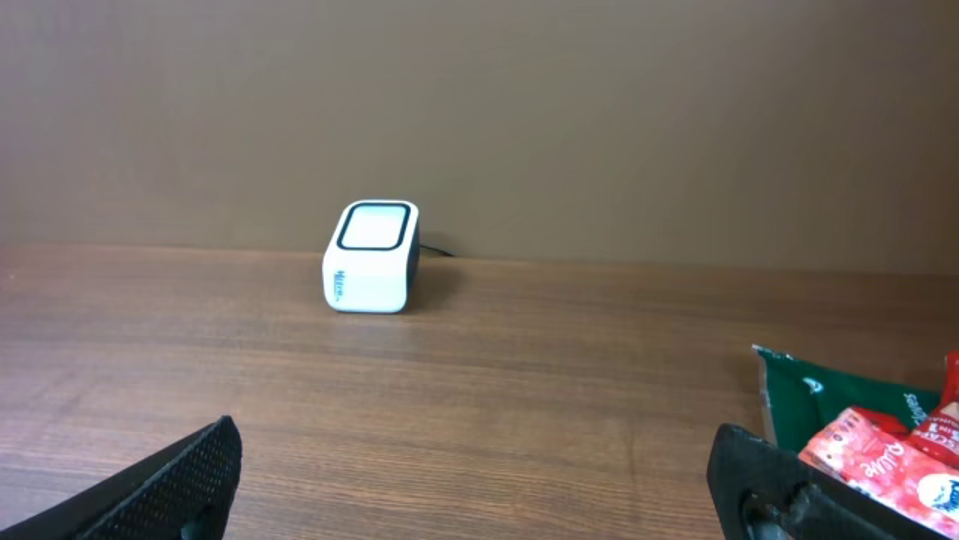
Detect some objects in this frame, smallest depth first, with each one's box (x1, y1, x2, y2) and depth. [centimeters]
red snack packet: [800, 408, 959, 538], 27.3 cm
red snack packet: [851, 406, 910, 441], 33.8 cm
green snack bag: [754, 345, 940, 452], 36.4 cm
white cube device: [322, 200, 420, 314], 50.0 cm

